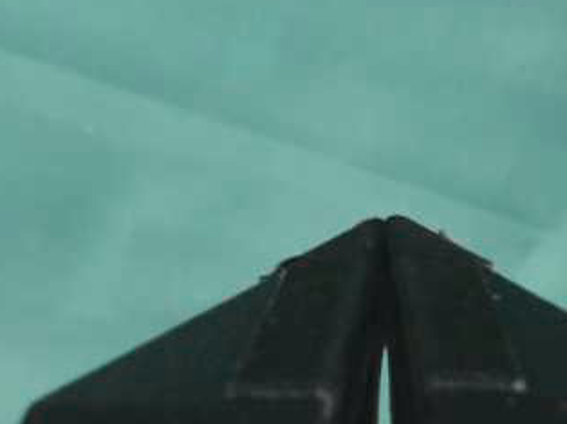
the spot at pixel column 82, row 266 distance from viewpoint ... 450 mm.
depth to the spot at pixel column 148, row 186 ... 428 mm.
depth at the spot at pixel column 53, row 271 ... 454 mm.
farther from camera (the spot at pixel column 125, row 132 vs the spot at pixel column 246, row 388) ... The spot at pixel column 125, row 132.
